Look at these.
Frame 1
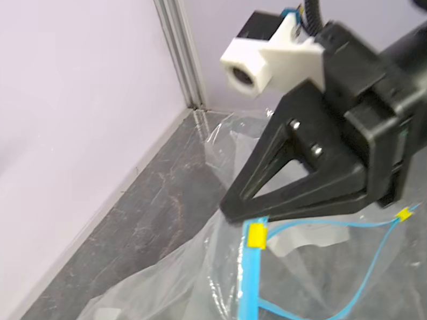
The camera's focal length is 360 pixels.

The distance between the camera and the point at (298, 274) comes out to 467 millimetres.
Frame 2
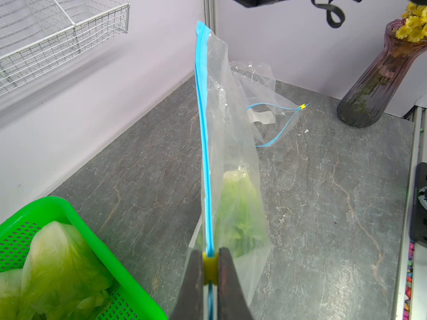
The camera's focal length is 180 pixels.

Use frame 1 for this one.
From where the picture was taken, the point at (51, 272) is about 561 millimetres away.
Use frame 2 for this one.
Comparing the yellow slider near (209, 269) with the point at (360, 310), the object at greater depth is the point at (360, 310).
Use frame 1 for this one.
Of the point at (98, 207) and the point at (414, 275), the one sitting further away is the point at (98, 207).
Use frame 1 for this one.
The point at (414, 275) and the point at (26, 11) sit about 596 millimetres from each other.
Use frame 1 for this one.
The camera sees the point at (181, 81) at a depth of 826 millimetres.
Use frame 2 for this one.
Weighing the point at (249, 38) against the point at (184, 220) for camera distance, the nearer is the point at (184, 220).
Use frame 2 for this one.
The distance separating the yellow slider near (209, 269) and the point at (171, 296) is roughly 310 millimetres.
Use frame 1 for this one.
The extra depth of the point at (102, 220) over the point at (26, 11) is 110 millimetres.
